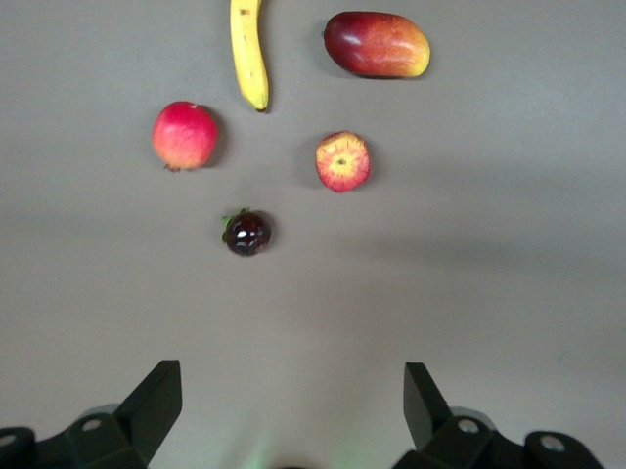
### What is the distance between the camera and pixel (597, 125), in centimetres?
about 46.6 cm

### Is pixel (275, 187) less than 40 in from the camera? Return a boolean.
true

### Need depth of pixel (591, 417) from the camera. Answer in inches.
about 23.4 in

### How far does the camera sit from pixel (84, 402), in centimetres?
about 63.4 cm

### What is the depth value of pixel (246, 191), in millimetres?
about 514 mm

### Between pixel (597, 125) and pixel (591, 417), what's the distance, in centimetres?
about 45.2 cm

